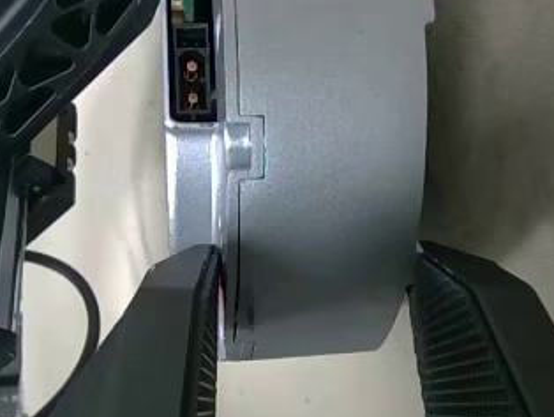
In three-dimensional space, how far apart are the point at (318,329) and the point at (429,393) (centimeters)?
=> Roughly 1.8 centimeters in a straight line.
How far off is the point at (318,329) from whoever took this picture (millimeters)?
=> Approximately 99 millimeters.
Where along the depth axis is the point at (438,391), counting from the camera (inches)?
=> Depth: 3.3 inches.
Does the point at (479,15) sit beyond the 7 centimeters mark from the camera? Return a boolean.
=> true
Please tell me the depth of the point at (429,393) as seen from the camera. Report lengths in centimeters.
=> It's roughly 8.8 centimeters from the lens.
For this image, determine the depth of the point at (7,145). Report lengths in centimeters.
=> Somewhere near 14.7 centimeters.
